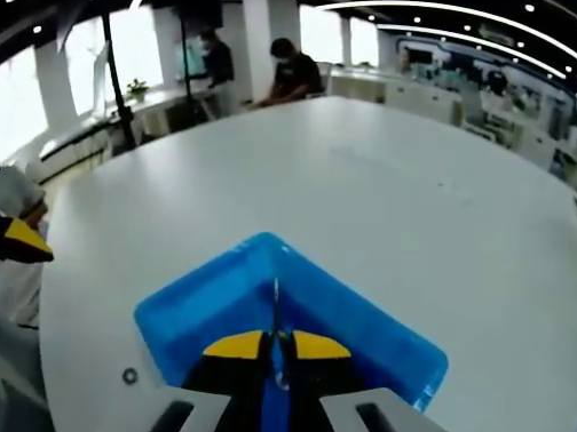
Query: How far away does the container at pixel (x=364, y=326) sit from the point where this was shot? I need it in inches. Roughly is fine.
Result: 6in from the camera.
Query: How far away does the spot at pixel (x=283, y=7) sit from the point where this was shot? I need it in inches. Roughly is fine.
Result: 110in from the camera.
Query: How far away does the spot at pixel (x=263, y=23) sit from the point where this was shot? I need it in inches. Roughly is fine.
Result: 113in from the camera.
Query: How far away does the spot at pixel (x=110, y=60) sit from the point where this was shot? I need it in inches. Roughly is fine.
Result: 20in from the camera.
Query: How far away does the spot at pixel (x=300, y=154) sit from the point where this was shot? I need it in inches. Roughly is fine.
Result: 18in from the camera.
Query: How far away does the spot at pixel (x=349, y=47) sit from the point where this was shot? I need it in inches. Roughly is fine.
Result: 180in from the camera.
